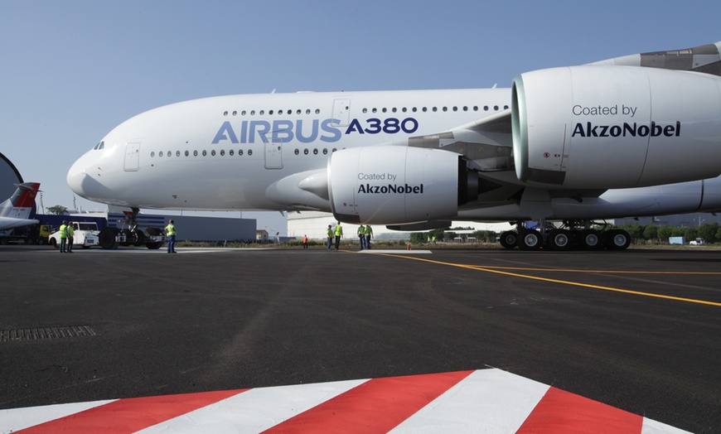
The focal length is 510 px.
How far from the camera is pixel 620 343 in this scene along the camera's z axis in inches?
146

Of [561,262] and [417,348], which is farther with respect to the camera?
[561,262]

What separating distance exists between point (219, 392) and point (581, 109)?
11.2 meters

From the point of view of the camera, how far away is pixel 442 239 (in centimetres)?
5991

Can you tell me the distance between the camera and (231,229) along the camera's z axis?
7162 cm

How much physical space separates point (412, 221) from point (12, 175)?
5159 cm

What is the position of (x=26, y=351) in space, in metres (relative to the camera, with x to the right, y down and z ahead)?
(-2.35, 0.95, 3.55)

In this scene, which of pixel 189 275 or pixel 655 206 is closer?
pixel 189 275

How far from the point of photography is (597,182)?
12250mm

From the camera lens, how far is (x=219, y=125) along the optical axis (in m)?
17.0

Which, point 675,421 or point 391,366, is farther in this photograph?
point 391,366

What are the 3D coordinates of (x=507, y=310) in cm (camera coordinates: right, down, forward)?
(149, 94, 511)

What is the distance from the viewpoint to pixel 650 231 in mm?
53344

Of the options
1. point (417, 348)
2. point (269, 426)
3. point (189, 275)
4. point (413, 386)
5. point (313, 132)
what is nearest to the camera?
point (269, 426)

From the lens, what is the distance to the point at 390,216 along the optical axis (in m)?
13.9

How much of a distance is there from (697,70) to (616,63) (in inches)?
72.1

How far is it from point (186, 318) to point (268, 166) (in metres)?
12.2

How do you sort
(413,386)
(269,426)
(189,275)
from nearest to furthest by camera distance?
(269,426)
(413,386)
(189,275)

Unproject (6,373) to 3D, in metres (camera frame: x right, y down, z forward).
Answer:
(-2.11, 0.93, 3.00)

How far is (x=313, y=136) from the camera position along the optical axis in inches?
640

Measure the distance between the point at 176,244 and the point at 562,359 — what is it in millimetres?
33063

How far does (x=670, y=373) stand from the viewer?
2963 mm

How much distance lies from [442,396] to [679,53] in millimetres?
13300
